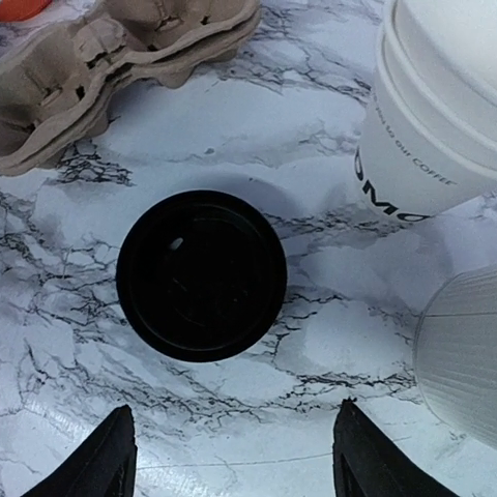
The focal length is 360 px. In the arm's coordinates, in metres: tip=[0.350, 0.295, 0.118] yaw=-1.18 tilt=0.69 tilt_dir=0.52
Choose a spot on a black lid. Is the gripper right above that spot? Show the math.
Black lid: pixel (203, 268)
Going straight down, the gripper lands at: (251, 377)
Offset right in the image ≈ -0.026 m
Offset up in the image ≈ 0.063 m
Image right, in the arm's axes = (cos(yaw), sin(yaw)) = (cos(-1.18), sin(-1.18)) = (0.381, -0.925)
Image up, in the arm's axes = (-sin(yaw), cos(yaw)) = (0.925, 0.381)
Move = offset right * image right + offset up * image up = -0.026 * (0.381, -0.925) + 0.063 * (0.925, 0.381) = (0.048, 0.048) m
Target = tip + move = (0.350, 0.295) + (0.048, 0.048) = (0.398, 0.343) m
Length of the move = sqrt(0.048^2 + 0.048^2) = 0.068 m
Lined up (within 0.02 m)? 0.068 >= 0.02, so no
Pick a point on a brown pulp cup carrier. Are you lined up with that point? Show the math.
Brown pulp cup carrier: pixel (42, 98)
Going straight down, the gripper lands at: (251, 377)
Offset right in the image ≈ -0.154 m
Offset up in the image ≈ 0.195 m
Image right, in the arm's axes = (cos(yaw), sin(yaw)) = (cos(-1.18), sin(-1.18)) = (0.381, -0.925)
Image up, in the arm's axes = (-sin(yaw), cos(yaw)) = (0.925, 0.381)
Move = offset right * image right + offset up * image up = -0.154 * (0.381, -0.925) + 0.195 * (0.925, 0.381) = (0.122, 0.217) m
Target = tip + move = (0.350, 0.295) + (0.122, 0.217) = (0.472, 0.512) m
Length of the move = sqrt(0.122^2 + 0.217^2) = 0.249 m
Lined up (within 0.02 m)? 0.249 >= 0.02, so no
